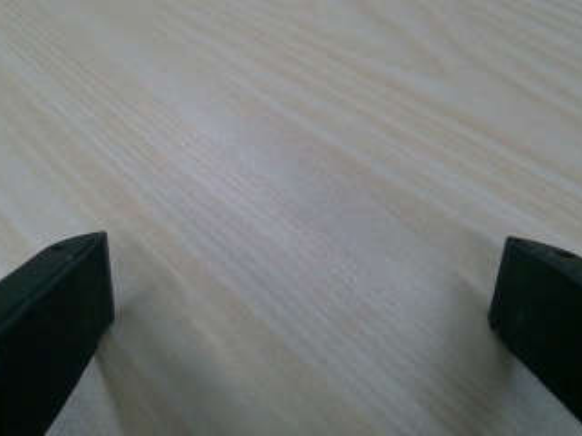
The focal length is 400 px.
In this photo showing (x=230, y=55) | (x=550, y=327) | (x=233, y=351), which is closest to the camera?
(x=550, y=327)

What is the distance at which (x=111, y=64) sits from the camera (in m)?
0.13

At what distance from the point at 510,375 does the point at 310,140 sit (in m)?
0.08

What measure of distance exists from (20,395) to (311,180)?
0.283 feet

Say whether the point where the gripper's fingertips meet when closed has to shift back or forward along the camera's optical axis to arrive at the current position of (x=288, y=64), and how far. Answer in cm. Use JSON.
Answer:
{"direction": "forward", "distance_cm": 2.5}

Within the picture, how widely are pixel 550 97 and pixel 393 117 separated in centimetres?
5.5

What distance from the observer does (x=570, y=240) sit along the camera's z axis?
4.49 inches

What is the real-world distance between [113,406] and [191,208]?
0.173 feet

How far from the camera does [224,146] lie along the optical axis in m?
0.12

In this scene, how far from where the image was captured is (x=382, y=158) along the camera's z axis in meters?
0.12

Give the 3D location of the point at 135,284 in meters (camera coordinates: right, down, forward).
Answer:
(-0.040, 0.017, 0.099)

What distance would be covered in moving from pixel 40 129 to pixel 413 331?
0.406 ft

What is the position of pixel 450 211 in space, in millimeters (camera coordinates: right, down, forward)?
(45, -2, 116)

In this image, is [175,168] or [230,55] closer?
[175,168]

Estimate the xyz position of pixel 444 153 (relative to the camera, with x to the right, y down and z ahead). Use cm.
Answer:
(4.7, -2.0, 12.5)

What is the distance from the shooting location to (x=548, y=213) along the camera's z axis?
118mm

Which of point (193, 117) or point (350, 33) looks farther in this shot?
point (350, 33)

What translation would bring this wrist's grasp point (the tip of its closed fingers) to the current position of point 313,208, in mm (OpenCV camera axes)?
(6, -9, 0)

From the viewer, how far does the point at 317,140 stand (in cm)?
12.4

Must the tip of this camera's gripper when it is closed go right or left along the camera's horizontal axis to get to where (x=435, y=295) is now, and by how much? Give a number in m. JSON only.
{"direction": "right", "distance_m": 0.037}

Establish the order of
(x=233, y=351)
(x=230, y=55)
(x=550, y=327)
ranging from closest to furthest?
(x=550, y=327)
(x=233, y=351)
(x=230, y=55)

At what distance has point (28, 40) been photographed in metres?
0.14

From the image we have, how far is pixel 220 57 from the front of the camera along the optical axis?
5.42 inches

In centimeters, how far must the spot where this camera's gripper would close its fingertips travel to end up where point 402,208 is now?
3.3

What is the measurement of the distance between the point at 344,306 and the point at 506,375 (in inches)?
1.59

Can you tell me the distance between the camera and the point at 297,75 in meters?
0.14
